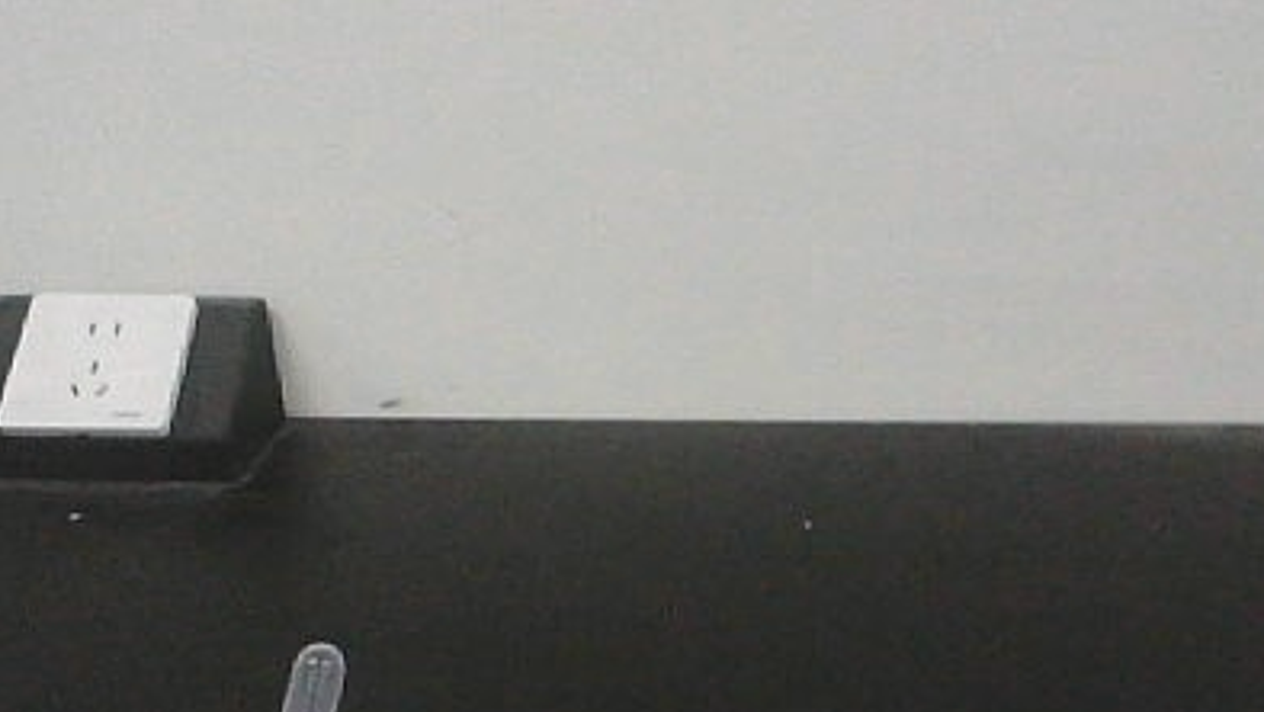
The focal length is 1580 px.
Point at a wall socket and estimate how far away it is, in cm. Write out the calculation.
Pixel: (97, 367)
Edge pixels: (12, 363), (185, 367)
Span in the image = sqrt((185 - 12)^2 + (367 - 363)^2) = 173 px
Physical span ≈ 8.7 cm
Distance from the camera = focal length * physical span / span in the image = 1580 * 8.7 / 173 = 79.5 cm
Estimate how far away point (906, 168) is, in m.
0.780
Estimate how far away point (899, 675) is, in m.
0.614
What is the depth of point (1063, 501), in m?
0.750
